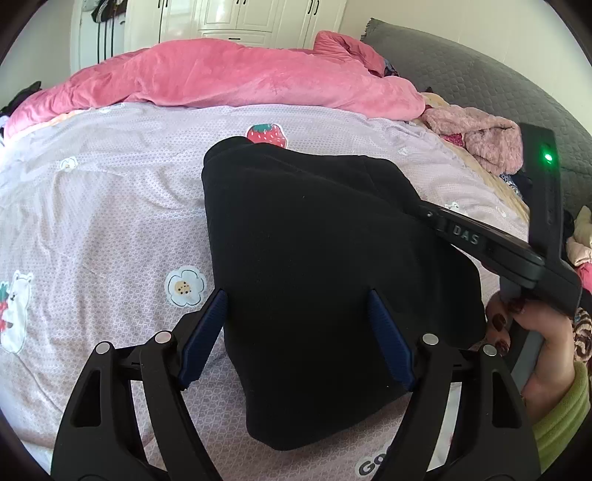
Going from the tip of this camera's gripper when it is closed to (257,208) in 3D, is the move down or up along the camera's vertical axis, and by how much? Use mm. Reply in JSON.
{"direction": "up", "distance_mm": 53}

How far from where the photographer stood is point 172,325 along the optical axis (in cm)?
13.7

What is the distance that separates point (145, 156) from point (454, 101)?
4.967 feet

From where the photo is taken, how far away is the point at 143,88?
0.331 meters

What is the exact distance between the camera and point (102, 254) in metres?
0.148

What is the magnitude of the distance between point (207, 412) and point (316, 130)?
0.385 m

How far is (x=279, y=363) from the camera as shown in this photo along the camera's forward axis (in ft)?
0.329

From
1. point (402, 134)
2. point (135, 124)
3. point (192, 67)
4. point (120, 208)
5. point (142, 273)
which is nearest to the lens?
point (142, 273)

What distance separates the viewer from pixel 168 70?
32.3 cm

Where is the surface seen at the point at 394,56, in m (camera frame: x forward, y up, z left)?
(1.192, 1.343, -0.738)

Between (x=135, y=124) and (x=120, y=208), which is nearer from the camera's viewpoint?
(x=120, y=208)

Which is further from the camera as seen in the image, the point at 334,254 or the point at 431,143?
the point at 431,143

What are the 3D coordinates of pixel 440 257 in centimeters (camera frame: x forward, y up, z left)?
(15.4, -1.7, -11.5)

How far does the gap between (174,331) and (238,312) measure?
0.043m

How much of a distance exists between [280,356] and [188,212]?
161mm

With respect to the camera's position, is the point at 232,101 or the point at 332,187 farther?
the point at 232,101

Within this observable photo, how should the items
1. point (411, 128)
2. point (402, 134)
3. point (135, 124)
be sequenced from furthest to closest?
point (411, 128)
point (402, 134)
point (135, 124)

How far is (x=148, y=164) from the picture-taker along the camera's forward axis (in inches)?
8.86

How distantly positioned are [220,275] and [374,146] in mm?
353

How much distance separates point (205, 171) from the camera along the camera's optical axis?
0.195 meters

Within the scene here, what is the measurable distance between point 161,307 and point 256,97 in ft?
1.243

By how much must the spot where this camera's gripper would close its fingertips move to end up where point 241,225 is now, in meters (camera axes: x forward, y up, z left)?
(0.013, 0.042, 0.035)

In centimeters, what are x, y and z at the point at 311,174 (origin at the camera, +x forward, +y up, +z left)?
(18.2, 5.0, -1.3)

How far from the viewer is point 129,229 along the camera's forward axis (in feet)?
0.568

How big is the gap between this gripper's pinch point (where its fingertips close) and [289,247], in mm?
28

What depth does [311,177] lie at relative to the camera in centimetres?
17.5

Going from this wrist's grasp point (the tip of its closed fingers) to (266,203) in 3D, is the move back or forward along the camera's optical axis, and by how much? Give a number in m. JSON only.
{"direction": "forward", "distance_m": 0.020}
